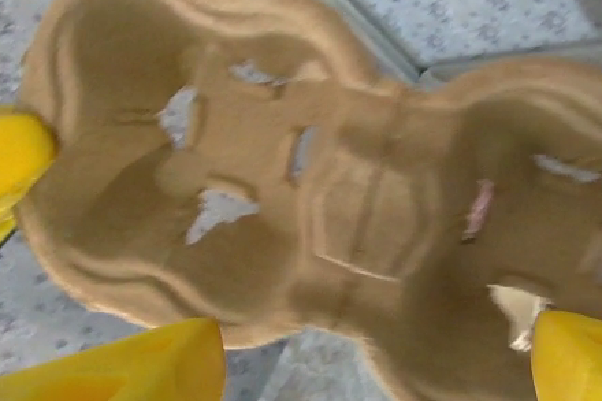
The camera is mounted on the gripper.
The distance from the fingertips to the brown pulp cup carrier is 4.7 cm.
